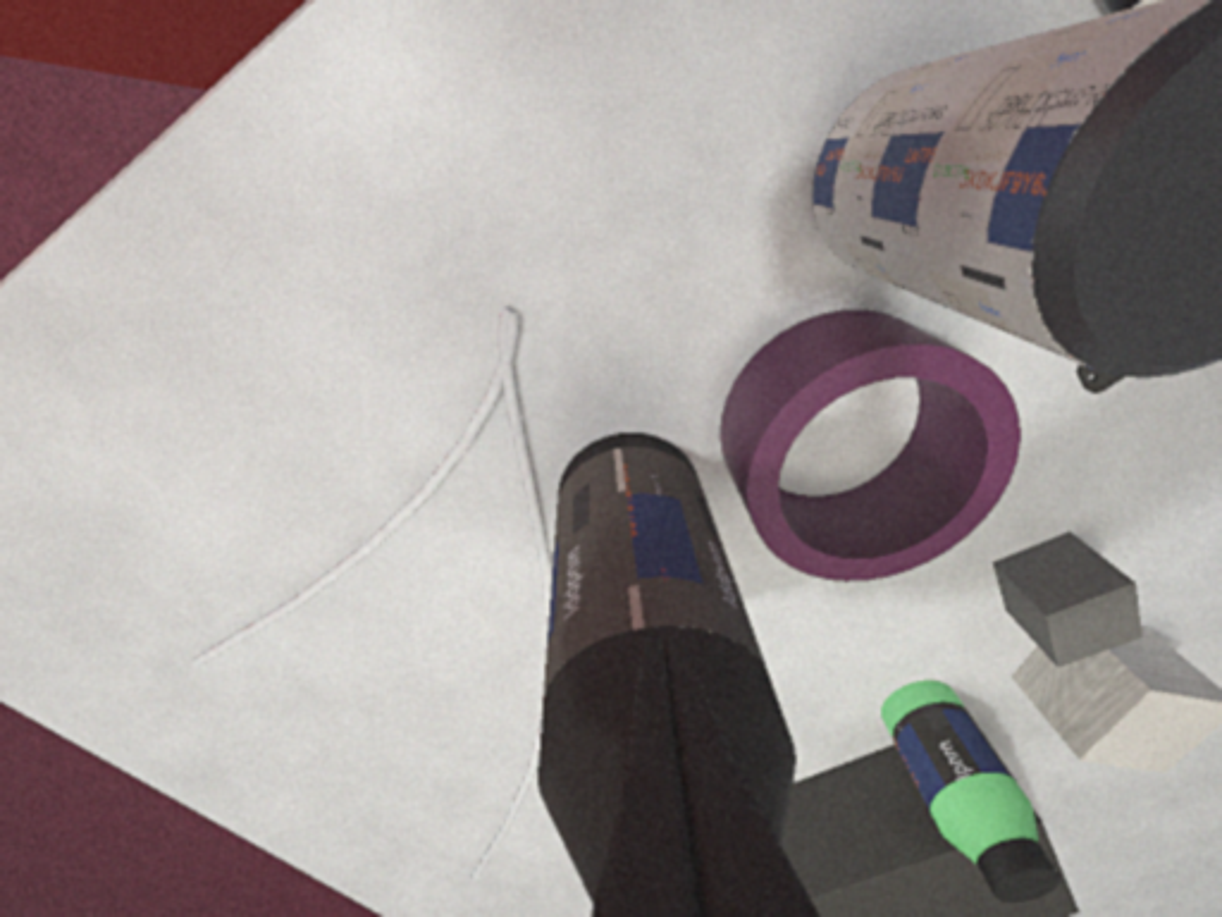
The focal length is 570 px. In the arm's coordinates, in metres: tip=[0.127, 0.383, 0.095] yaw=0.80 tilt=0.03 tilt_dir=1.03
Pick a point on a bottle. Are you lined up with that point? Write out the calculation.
Bottle: pixel (626, 595)
Spot straight below the gripper: (622, 397)
Offset right in the picture: about -0.006 m
Offset up in the picture: about -0.017 m
Picture right, in the arm's axes = (cos(yaw), sin(yaw)) = (cos(0.80), sin(0.80)) = (0.697, 0.717)
Picture up, in the arm's axes = (-sin(yaw), cos(yaw)) = (-0.717, 0.697)
Move = offset right * picture right + offset up * picture up = -0.006 * (0.697, 0.717) + (-0.017) * (-0.717, 0.697) = (0.008, -0.016) m
New position = tip + move = (0.127, 0.383) + (0.008, -0.016) = (0.135, 0.367) m
Length of the move = sqrt(0.008^2 + (-0.016)^2) = 0.018 m
Lined up (within 0.02 m)? 0.018 < 0.02, so yes
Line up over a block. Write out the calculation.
Block: pixel (1068, 598)
Spot straight below the gripper: (622, 397)
Offset right in the picture: about 0.200 m
Offset up in the picture: about -0.093 m
Picture right, in the arm's axes = (cos(yaw), sin(yaw)) = (cos(0.80), sin(0.80)) = (0.697, 0.717)
Picture up, in the arm's axes = (-sin(yaw), cos(yaw)) = (-0.717, 0.697)
Move = offset right * picture right + offset up * picture up = 0.200 * (0.697, 0.717) + (-0.093) * (-0.717, 0.697) = (0.206, 0.079) m
New position = tip + move = (0.127, 0.383) + (0.206, 0.079) = (0.333, 0.462) m
Length of the move = sqrt(0.206^2 + 0.079^2) = 0.221 m
Already lined up (within 0.02 m)? 0.221 >= 0.02, so no
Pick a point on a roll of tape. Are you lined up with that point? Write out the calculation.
Roll of tape: pixel (912, 488)
Spot straight below the gripper: (622, 397)
Offset right in the picture: about 0.122 m
Offset up in the picture: about -0.039 m
Picture right, in the arm's axes = (cos(yaw), sin(yaw)) = (cos(0.80), sin(0.80)) = (0.697, 0.717)
Picture up, in the arm's axes = (-sin(yaw), cos(yaw)) = (-0.717, 0.697)
Move = offset right * picture right + offset up * picture up = 0.122 * (0.697, 0.717) + (-0.039) * (-0.717, 0.697) = (0.113, 0.060) m
New position = tip + move = (0.127, 0.383) + (0.113, 0.060) = (0.240, 0.443) m
Length of the move = sqrt(0.113^2 + 0.060^2) = 0.128 m
Lined up (within 0.02 m)? 0.128 >= 0.02, so no
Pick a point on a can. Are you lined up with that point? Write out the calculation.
Can: pixel (1048, 187)
Spot straight below the gripper: (622, 397)
Offset right in the picture: about 0.068 m
Offset up in the picture: about 0.085 m
Picture right, in the arm's axes = (cos(yaw), sin(yaw)) = (cos(0.80), sin(0.80)) = (0.697, 0.717)
Picture up, in the arm's axes = (-sin(yaw), cos(yaw)) = (-0.717, 0.697)
Move = offset right * picture right + offset up * picture up = 0.068 * (0.697, 0.717) + 0.085 * (-0.717, 0.697) = (-0.014, 0.108) m
New position = tip + move = (0.127, 0.383) + (-0.014, 0.108) = (0.113, 0.491) m
Length of the move = sqrt((-0.014)^2 + 0.108^2) = 0.109 m
Lined up (within 0.02 m)? 0.109 >= 0.02, so no
